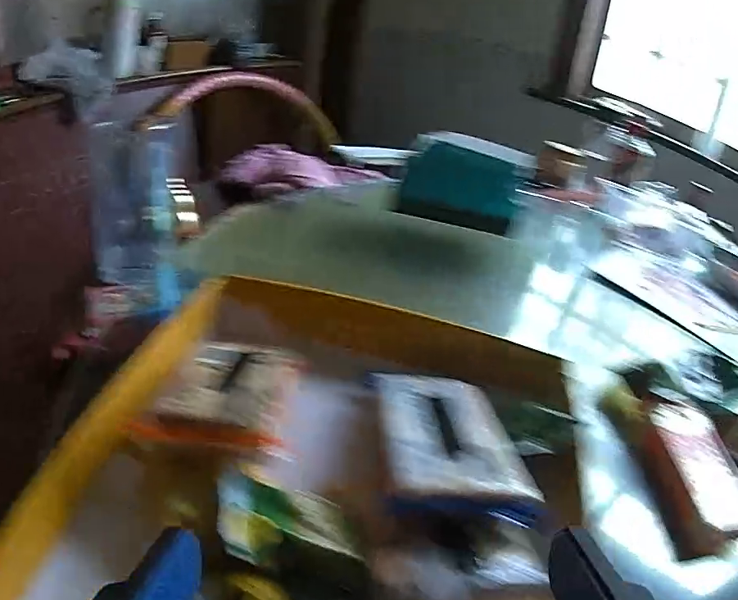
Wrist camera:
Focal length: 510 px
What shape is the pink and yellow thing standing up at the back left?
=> A curved arch
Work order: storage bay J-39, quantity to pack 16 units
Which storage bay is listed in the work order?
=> The work order lists storage bay J-39.
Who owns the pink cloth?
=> The photo can't show that.
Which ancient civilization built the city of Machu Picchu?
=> Machu Picchu was built by the Inca.
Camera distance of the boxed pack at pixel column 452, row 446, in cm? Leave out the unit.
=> 21.9
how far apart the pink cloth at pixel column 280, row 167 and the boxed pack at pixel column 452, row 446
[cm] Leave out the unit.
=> 52.6
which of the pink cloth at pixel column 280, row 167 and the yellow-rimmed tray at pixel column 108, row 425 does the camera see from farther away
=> pink cloth
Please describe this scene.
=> A blurry indoor view shows a cluttered table with a shiny top, and an open yellow-edged container of packages in the foreground. Farther back are a teal box, a bundle of pink fabric and assorted items near a bright window. Two gripper tips show at the bottom edge.
